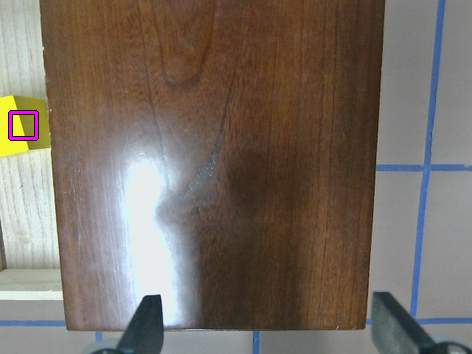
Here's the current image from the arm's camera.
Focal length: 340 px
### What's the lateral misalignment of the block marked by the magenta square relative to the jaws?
left by 20.8cm

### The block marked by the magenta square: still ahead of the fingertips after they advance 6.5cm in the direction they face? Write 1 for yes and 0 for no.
1

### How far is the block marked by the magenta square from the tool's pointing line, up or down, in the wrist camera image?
up by 8.8cm

